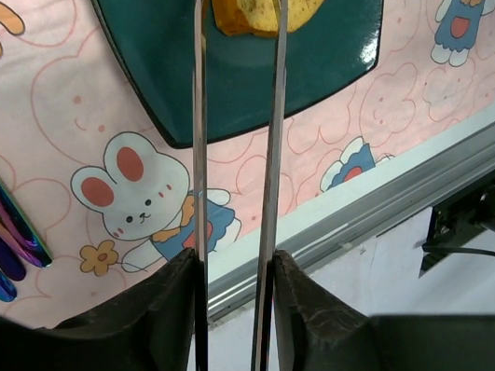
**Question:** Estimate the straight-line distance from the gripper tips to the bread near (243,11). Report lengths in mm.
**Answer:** About 129 mm

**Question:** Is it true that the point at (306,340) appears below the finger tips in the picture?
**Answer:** Yes

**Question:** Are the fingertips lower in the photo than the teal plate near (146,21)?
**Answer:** Yes

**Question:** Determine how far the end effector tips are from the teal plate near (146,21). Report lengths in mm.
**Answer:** About 124 mm

